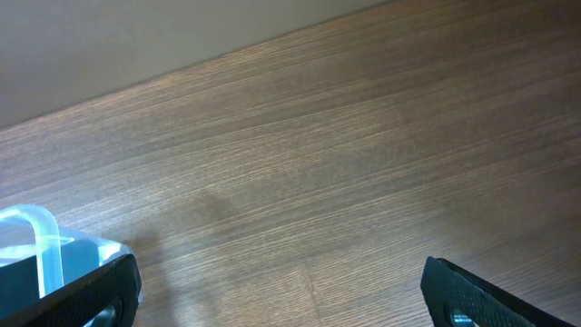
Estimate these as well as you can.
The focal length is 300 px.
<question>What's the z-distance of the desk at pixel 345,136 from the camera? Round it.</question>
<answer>36 centimeters</answer>
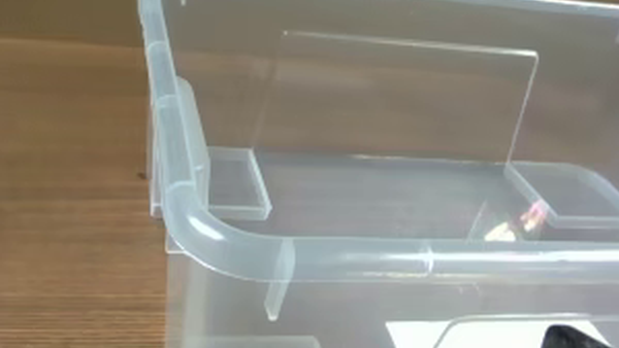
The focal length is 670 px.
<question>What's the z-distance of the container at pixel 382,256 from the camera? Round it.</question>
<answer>20 centimeters</answer>
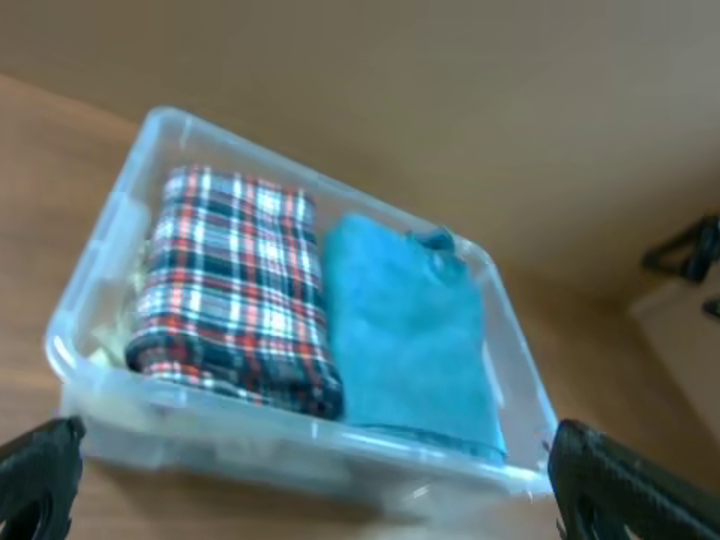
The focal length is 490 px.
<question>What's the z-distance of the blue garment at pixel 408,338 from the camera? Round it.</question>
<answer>42 centimeters</answer>
